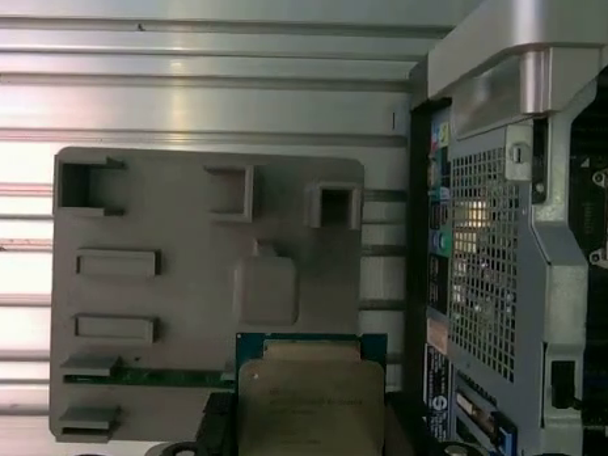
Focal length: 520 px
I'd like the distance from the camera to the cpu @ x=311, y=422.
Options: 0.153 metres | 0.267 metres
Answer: 0.153 metres
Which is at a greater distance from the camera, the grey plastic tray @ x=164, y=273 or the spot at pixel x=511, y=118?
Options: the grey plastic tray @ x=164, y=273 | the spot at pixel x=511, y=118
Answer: the grey plastic tray @ x=164, y=273
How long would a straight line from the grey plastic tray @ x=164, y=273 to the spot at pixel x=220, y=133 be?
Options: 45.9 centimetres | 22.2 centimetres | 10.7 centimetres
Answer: 10.7 centimetres
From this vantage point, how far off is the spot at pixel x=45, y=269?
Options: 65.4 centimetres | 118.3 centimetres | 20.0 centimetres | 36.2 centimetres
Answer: 36.2 centimetres
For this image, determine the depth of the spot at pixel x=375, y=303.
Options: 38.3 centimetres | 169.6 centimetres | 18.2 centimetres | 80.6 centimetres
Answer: 38.3 centimetres
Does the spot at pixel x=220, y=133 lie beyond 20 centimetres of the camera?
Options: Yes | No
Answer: Yes
